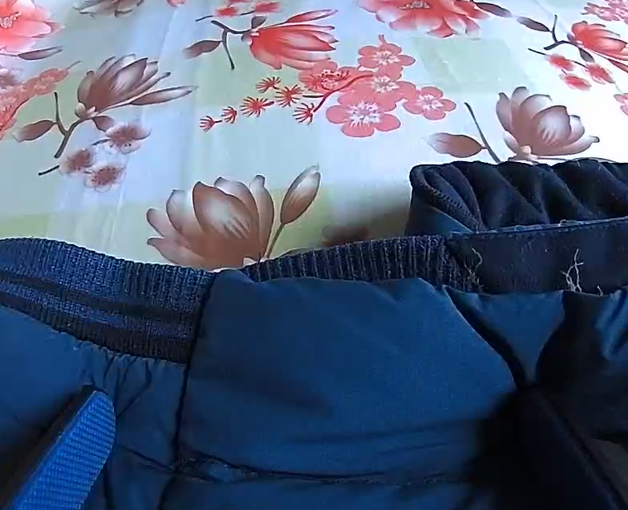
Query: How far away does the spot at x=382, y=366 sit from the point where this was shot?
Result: Its depth is about 104 mm.
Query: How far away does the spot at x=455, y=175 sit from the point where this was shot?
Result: Its depth is about 147 mm.
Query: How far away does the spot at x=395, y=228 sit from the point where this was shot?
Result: Its depth is about 170 mm.
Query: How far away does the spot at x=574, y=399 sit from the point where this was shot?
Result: Its depth is about 96 mm.
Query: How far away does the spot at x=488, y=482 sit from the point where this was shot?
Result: Its depth is about 97 mm.
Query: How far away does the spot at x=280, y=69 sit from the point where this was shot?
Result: Its depth is about 231 mm.
